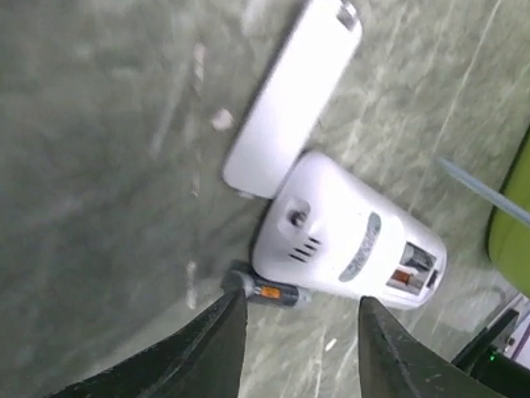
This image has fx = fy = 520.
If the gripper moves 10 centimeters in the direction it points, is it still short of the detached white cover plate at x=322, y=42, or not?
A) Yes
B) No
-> B)
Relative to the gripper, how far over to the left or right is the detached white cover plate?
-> 0.5 centimeters to the right
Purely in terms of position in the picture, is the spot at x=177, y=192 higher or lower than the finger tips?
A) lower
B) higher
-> B)
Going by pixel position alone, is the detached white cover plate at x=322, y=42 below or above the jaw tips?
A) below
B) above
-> B)
